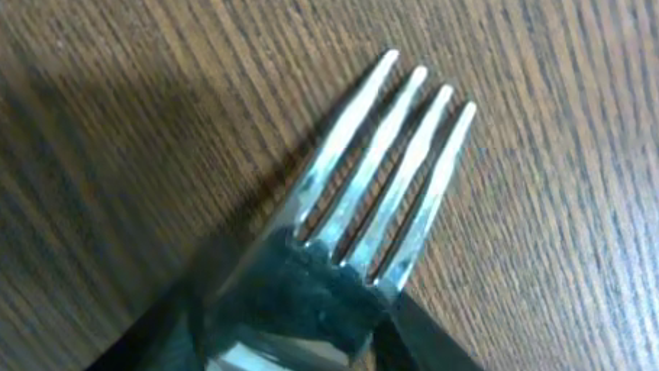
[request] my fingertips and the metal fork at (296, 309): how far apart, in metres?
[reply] 0.015 m
